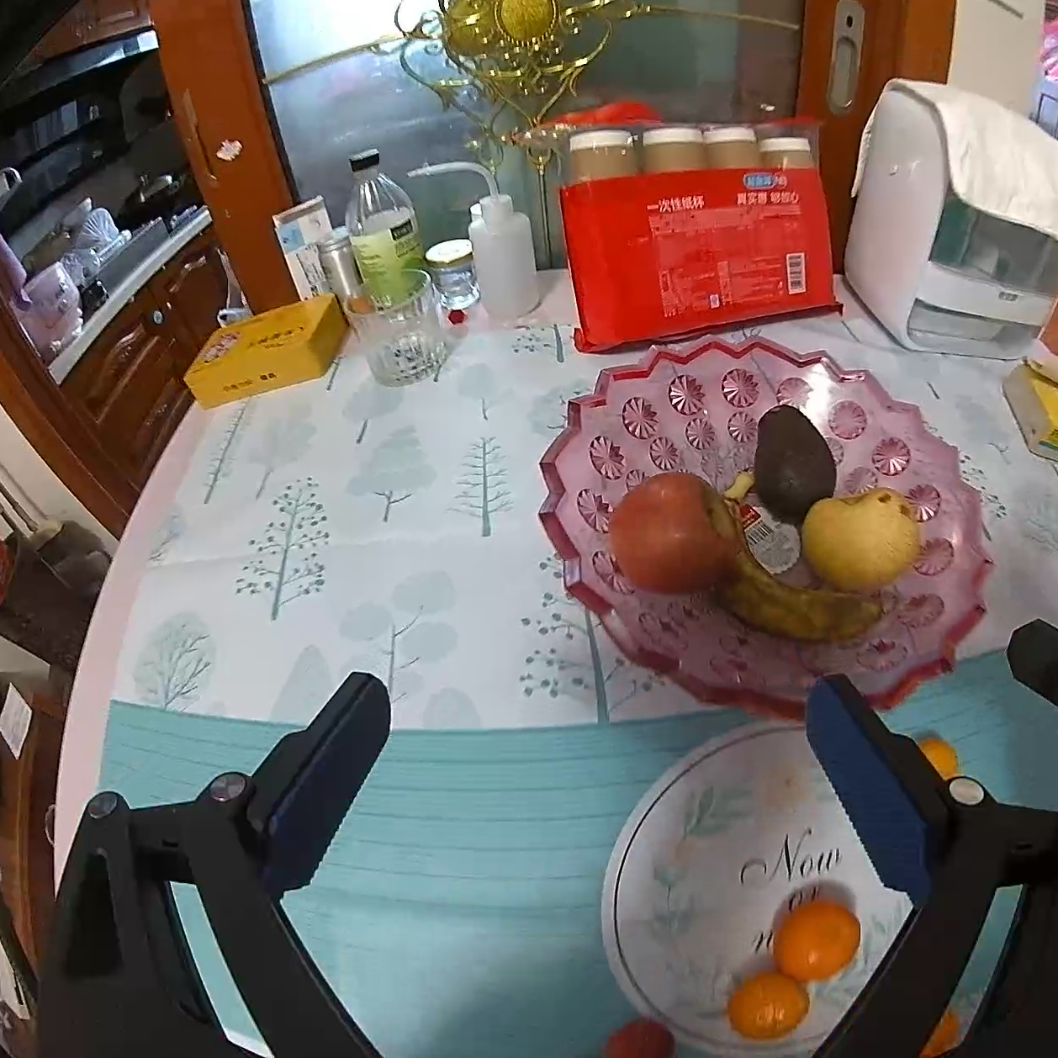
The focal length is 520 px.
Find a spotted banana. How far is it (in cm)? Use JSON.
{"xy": [797, 605], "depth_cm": 25.9}
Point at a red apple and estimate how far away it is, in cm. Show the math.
Pixel: (667, 533)
Edge pixels: (612, 556), (730, 517)
Size in the image = √((730 - 612)² + (556 - 517)²) = 124 px
Physical size ≈ 6.5 cm
Depth = focal length × physical size / size in the image = 520 × 6.5 / 124 = 27.3 cm
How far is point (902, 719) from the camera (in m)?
0.260
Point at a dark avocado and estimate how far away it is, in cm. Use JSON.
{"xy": [793, 462], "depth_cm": 31.0}
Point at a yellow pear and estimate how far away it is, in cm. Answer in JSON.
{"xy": [860, 537], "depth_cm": 25.8}
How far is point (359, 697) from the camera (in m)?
0.095
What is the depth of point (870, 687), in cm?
21.0
